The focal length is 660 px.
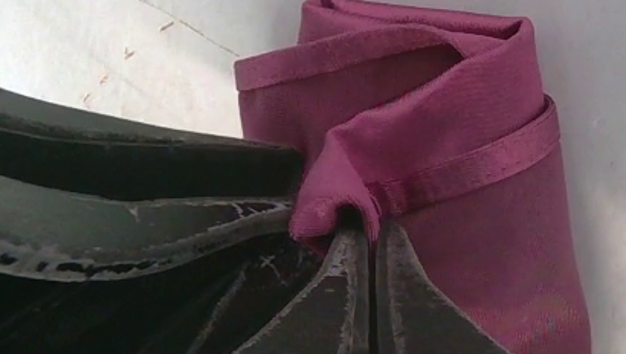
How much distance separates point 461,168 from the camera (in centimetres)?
13.9

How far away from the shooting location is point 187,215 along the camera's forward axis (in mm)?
122

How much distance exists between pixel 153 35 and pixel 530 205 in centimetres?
13.2

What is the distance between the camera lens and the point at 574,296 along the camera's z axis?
0.487 feet

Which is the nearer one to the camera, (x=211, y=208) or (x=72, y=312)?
(x=72, y=312)

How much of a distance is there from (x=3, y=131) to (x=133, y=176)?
0.028 meters

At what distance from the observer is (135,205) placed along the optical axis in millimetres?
116

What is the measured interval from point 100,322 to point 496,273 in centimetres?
8.2

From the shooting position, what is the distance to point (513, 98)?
5.47 inches

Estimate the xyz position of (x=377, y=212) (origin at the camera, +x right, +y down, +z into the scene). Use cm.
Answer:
(1.4, 0.8, 14.3)

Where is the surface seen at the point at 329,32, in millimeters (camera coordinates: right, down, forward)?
(4, -35, 161)

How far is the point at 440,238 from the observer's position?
14.3 centimetres

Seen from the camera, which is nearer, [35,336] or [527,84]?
[35,336]

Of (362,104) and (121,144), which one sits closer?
(121,144)

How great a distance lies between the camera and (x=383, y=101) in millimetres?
155

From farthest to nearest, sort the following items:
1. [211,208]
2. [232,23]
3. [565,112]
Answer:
[232,23] → [565,112] → [211,208]

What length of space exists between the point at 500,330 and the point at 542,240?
23mm

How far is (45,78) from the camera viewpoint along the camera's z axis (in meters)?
0.244

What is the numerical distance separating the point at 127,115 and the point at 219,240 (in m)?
0.114

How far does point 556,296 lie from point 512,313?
0.43 inches

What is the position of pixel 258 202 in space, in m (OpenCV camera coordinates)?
(-0.011, 0.005, 0.140)

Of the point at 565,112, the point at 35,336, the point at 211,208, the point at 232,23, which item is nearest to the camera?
the point at 35,336

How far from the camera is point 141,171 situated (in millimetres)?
137
